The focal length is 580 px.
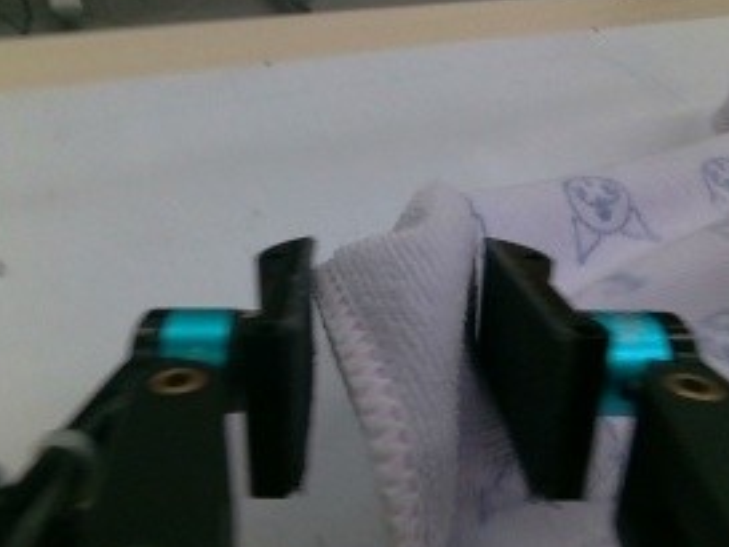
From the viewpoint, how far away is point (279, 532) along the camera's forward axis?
0.470 feet

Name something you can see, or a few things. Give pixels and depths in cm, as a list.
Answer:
- garment [377, 382]: 8.6 cm

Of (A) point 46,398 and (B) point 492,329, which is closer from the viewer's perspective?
(B) point 492,329

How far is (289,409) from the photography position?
7.9 cm

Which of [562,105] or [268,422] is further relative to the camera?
[562,105]

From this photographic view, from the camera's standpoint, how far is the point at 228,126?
235 millimetres

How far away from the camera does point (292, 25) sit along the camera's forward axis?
30.8 cm

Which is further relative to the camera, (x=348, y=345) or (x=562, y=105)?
(x=562, y=105)

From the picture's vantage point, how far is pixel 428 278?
0.09m

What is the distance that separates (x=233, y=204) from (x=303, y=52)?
0.380 feet

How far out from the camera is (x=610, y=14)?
38.3 centimetres

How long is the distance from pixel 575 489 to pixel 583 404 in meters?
0.01

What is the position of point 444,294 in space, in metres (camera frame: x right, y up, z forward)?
(0.013, -0.003, 0.095)

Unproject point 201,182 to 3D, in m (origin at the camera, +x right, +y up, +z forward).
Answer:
(-0.061, 0.034, 0.213)

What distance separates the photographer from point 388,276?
0.305 feet

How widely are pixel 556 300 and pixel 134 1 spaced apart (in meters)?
1.67

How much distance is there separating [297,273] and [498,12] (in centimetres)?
32.4

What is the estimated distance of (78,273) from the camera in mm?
180
